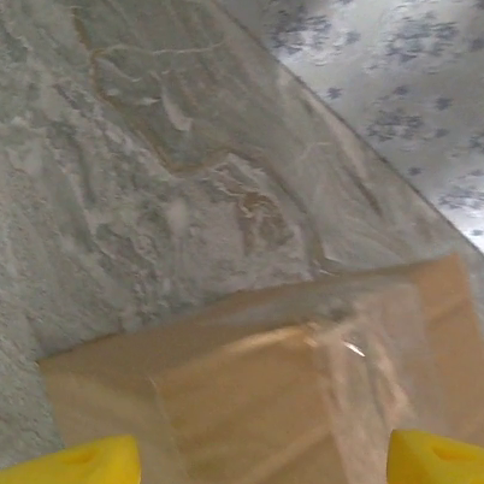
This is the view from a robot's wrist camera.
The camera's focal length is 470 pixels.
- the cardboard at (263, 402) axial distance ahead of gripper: 3.1 centimeters
